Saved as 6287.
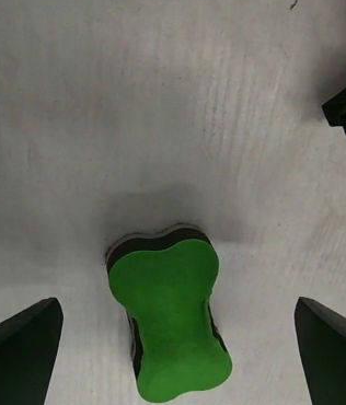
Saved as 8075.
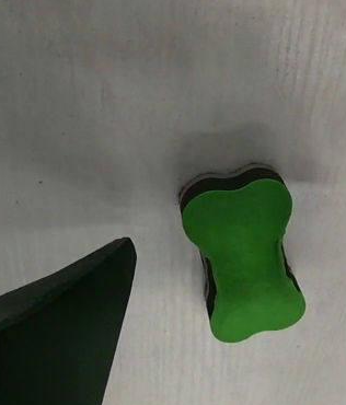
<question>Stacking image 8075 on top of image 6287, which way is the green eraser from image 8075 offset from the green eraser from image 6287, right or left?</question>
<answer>Right.</answer>
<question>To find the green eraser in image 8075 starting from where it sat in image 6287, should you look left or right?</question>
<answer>Right.</answer>
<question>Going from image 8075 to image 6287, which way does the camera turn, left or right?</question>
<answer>Right.</answer>
